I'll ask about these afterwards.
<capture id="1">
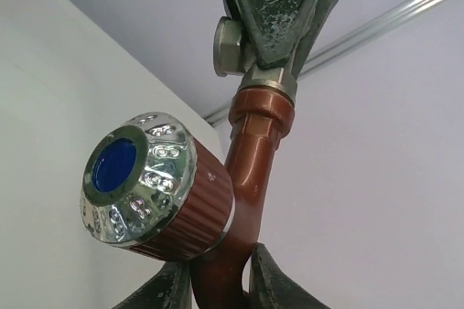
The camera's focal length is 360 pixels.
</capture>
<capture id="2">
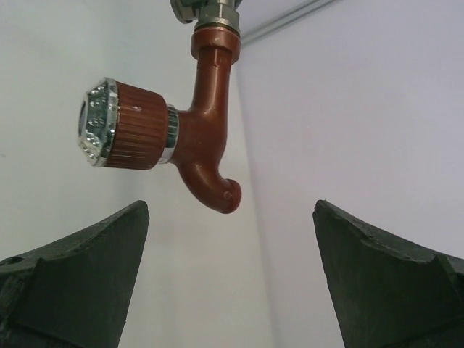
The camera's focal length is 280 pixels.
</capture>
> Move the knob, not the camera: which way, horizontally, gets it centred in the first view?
Right.
